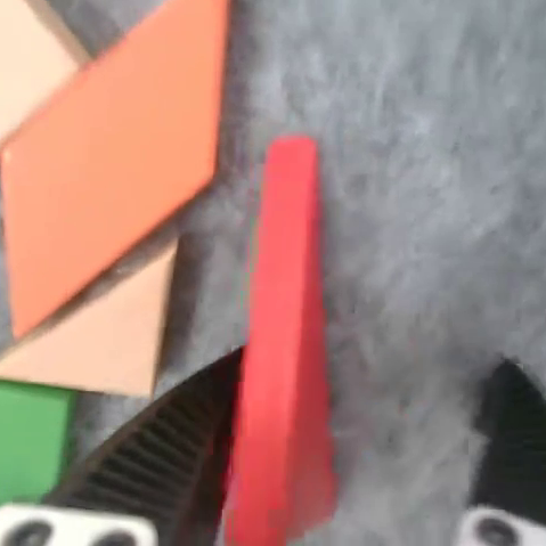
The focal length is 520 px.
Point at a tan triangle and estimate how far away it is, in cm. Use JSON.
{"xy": [103, 331], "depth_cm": 10.1}
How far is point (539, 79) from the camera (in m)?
0.098
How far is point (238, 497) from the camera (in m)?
0.087
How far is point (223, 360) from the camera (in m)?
0.112
